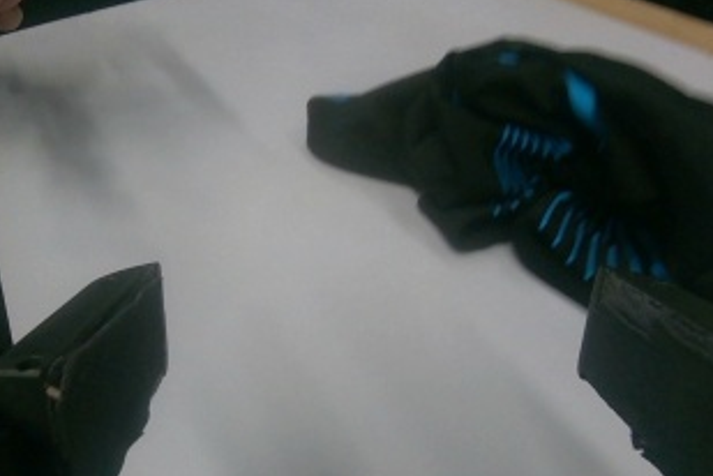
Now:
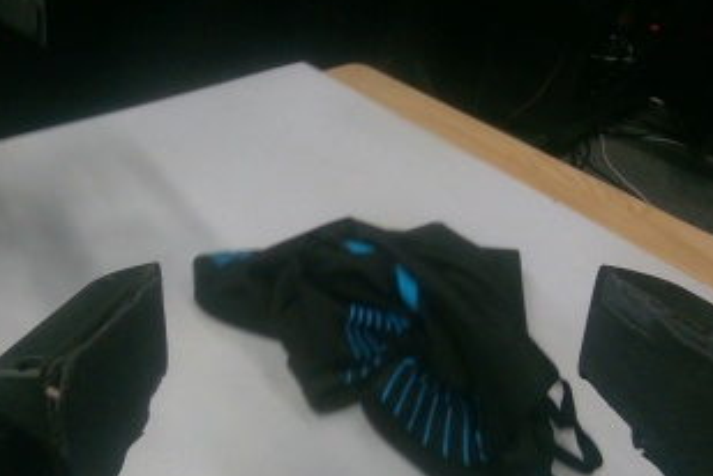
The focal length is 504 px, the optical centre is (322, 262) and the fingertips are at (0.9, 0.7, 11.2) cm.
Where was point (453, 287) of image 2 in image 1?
[644, 87]
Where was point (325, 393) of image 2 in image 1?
[468, 229]
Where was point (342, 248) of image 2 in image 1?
[494, 62]
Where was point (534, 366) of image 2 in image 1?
out of view
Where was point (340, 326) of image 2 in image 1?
[488, 153]
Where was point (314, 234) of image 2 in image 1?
[459, 53]
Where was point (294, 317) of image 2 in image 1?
[431, 147]
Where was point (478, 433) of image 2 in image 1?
[657, 264]
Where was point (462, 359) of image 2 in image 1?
[654, 169]
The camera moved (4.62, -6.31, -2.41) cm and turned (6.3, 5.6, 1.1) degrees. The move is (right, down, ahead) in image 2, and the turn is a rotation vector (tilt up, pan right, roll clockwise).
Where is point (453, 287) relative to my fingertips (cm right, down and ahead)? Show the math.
Match in image 1: (644, 87)
Lens distortion: small
With the camera's turn undone = (644, 87) rotated by (-6.3, -5.6, -1.1) degrees = (568, 149)
Shift in y = 149 - 287 = -138 px
Pixels from centre = 149 - 262 = -113 px
Depth = (focal length * move down - pixels from centre * move ahead) / shift = (504 * (-6.31) - (-113) * (-2.41)) / (-138) = (-3180.24 - 272.33) / (-138) = -3452.57 / (-138) = 25.0 cm
Right of the camera = (x - centre x) * depth / focal length = (453 - 322) * 25.0 / 504 = 6.5 cm
Down from the camera = (y - centre y) * depth / focal length = (287 - 262) * 25.0 / 504 = 1.2 cm
Offset = (right, down, depth) - fingertips = (6.5, 1.2, 25.0) - (0.9, 0.7, 11.2) = (5.6, 0.5, 13.8) cm
If I closed now, would that point be between the fingertips? no
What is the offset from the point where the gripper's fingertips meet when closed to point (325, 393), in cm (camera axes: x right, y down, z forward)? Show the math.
Match in image 1: (468, 229)
Lens distortion: small
With the camera's turn undone = (468, 229) rotated by (-6.3, -5.6, -1.1) degrees = (416, 282)
Shift in y = 282 - 393 = -111 px
Pixels from centre = 282 - 262 = 20 px
Depth = (focal length * move down - pixels from centre * move ahead) / shift = (504 * (-6.31) - 20 * (-2.41)) / (-111) = (-3180.24 - (-48.2)) / (-111) = -3132.04 / (-111) = 28.2 cm
Right of the camera = (x - centre x) * depth / focal length = (325 - 322) * 28.2 / 504 = 0.2 cm
Down from the camera = (y - centre y) * depth / focal length = (393 - 262) * 28.2 / 504 = 7.3 cm
Offset = (right, down, depth) - fingertips = (0.2, 7.3, 28.2) - (0.9, 0.7, 11.2) = (-0.7, 6.6, 17.0) cm
If I closed now, would that point be between the fingertips? no
